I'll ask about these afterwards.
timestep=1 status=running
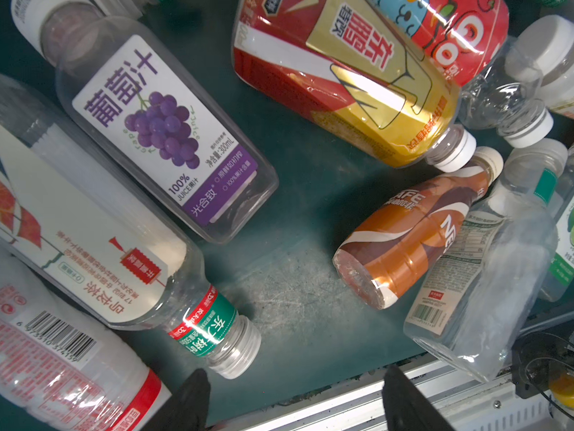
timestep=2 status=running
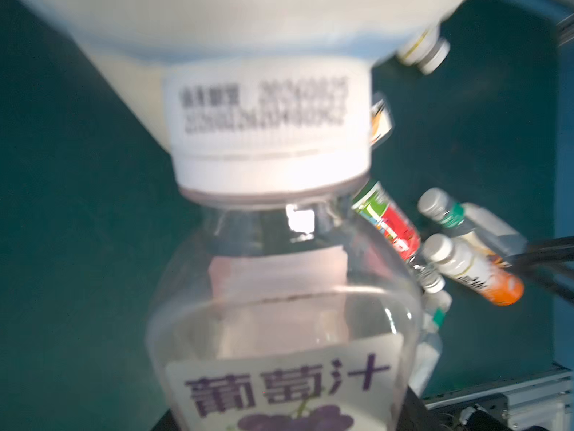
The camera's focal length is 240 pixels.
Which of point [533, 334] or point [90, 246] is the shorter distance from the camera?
point [90, 246]

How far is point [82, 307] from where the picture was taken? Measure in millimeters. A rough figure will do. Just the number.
285

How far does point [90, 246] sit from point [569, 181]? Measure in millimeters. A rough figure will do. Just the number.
857

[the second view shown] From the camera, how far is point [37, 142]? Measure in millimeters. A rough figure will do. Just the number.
280

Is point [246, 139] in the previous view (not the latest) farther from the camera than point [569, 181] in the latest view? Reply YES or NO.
NO

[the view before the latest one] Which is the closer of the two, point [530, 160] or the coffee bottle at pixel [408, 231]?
coffee bottle at pixel [408, 231]

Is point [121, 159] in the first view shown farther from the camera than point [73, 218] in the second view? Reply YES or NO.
NO

